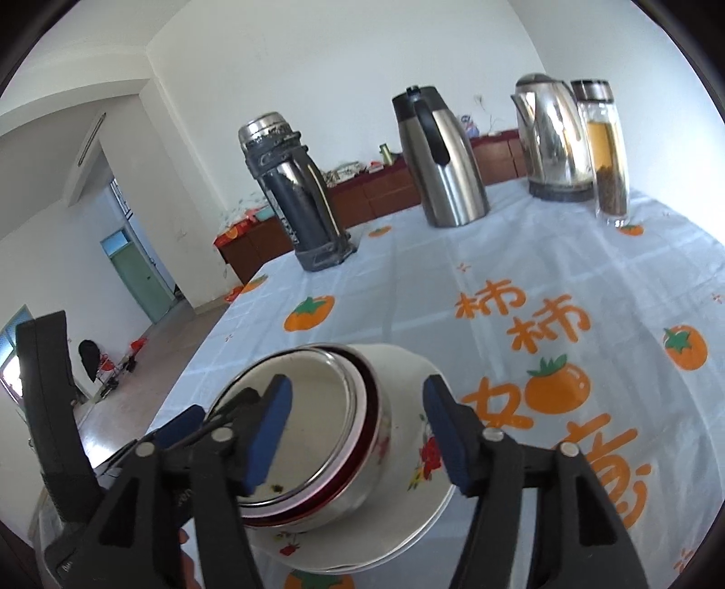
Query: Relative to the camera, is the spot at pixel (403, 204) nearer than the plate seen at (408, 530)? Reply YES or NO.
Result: NO
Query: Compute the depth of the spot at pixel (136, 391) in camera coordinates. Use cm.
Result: 266.7 cm
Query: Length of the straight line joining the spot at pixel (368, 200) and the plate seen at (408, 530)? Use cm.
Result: 222.2 cm
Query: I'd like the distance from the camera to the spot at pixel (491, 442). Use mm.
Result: 71 mm
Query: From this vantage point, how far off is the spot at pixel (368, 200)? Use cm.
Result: 209.5 cm
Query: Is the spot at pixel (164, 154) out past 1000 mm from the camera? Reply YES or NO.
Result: YES
